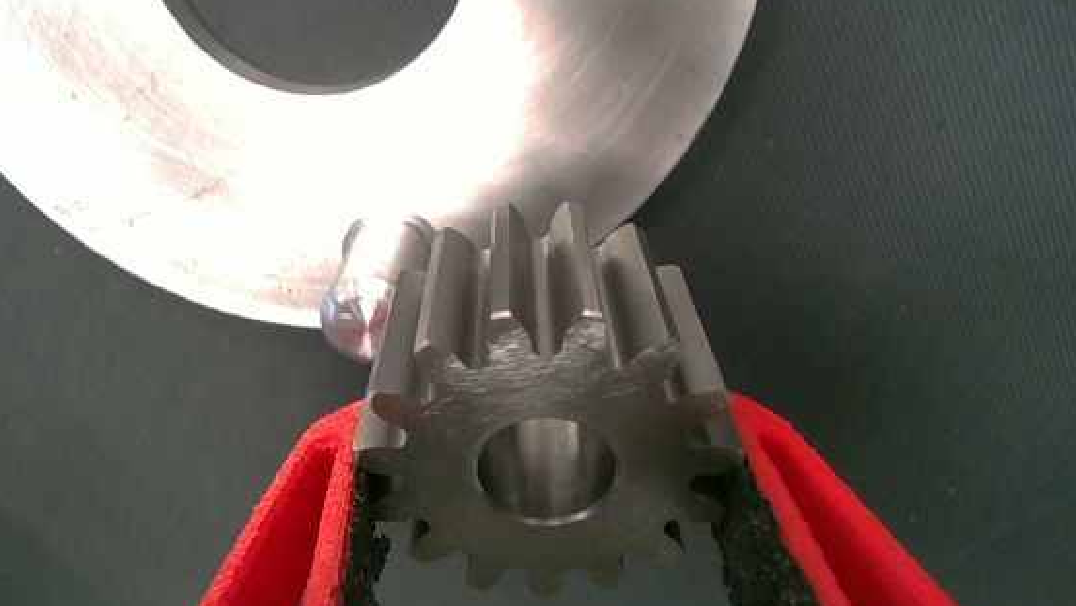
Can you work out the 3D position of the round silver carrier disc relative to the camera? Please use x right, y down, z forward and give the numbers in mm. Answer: (17, -28, 115)
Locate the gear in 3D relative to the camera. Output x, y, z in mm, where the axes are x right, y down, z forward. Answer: (4, 15, 74)
